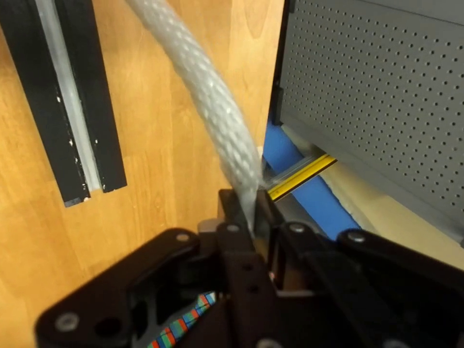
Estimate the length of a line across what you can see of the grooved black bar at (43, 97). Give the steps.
Real size ≈ 2.7 cm
Endpoints: (29, 103), (60, 92)
Size in the image = √((60 - 29)² + (103 - 92)²) = 33 px
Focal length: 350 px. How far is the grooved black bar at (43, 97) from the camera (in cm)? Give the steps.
Depth = focal length × real size / size in the image = 350 × 2.7 / 33 = 28.6 cm
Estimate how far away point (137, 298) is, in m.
0.096
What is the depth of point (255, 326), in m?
0.073
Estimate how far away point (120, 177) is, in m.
0.371
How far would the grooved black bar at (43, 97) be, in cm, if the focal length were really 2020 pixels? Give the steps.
Depth = focal length × real size / size in the image = 2020 × 2.7 / 33 = 165.3 cm
